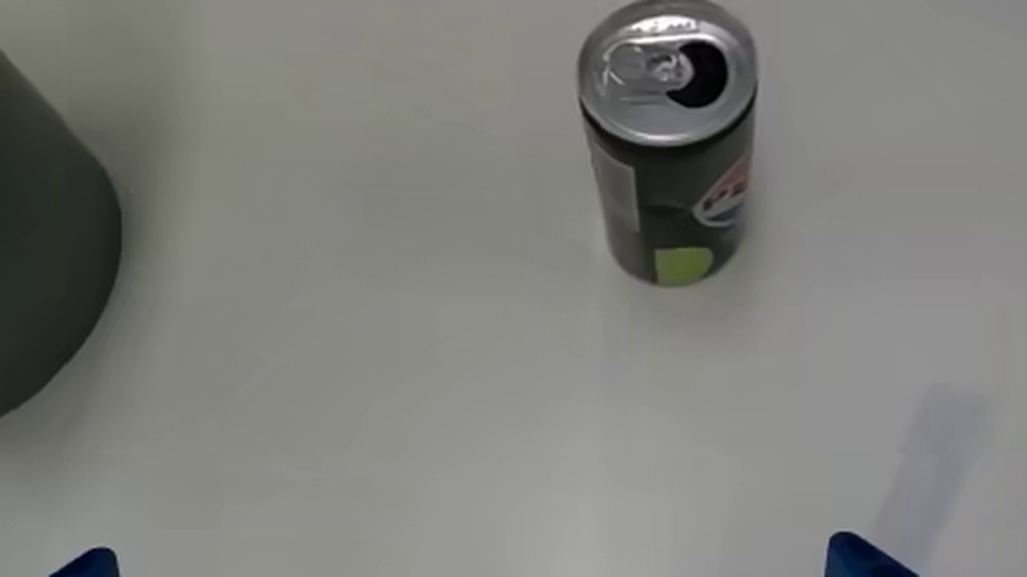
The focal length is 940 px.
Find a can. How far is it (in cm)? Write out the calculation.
Location: (673, 144)
Endpoints: (587, 140), (751, 140)
Apparent span = 751 - 587 = 164 px
Real span ~ 4.9 cm
Distance = focal length * real span / apparent span = 940 * 4.9 / 164 = 28.1 cm
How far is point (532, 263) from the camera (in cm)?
37.2
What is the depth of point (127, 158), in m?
0.436
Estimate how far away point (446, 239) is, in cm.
38.4
